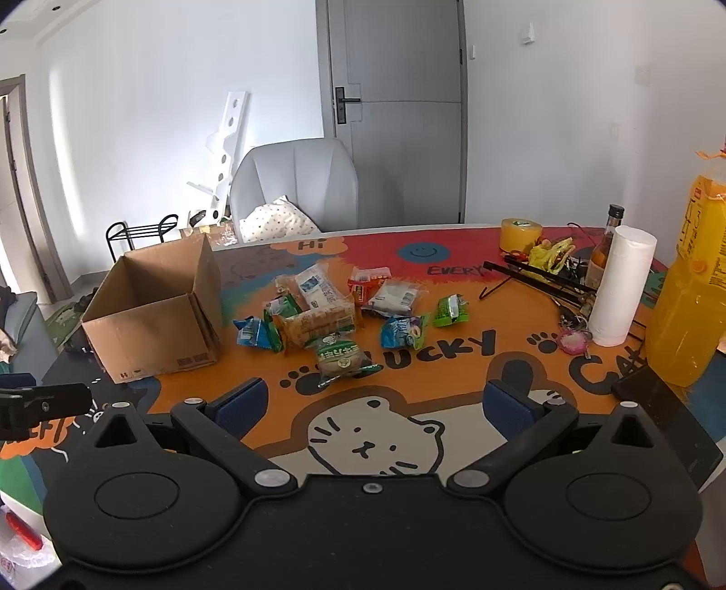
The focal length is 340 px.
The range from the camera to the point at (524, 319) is 414mm.
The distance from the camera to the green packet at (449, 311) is 401mm.
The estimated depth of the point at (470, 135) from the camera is 1804mm.
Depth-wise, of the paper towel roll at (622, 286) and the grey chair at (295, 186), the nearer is the paper towel roll.
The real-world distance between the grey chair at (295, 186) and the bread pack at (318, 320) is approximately 930mm.
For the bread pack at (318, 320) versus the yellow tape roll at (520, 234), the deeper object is the yellow tape roll.
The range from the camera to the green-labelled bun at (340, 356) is 344mm.
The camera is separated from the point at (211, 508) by 44mm.
